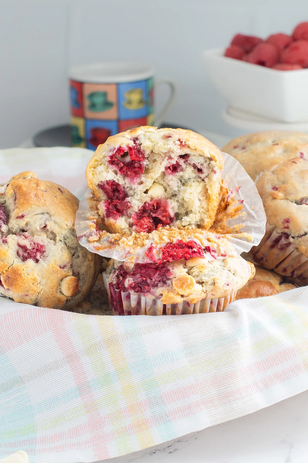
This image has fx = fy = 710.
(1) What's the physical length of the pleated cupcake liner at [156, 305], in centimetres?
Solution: ~7.0 centimetres
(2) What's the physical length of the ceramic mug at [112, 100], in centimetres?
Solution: ~10.0 centimetres
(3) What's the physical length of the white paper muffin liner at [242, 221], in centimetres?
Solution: ~11.0 centimetres
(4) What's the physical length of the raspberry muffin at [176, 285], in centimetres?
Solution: ~7.9 centimetres
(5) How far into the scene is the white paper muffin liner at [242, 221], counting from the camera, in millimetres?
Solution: ~424 millimetres
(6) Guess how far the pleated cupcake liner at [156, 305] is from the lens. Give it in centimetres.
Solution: ~39.2 centimetres
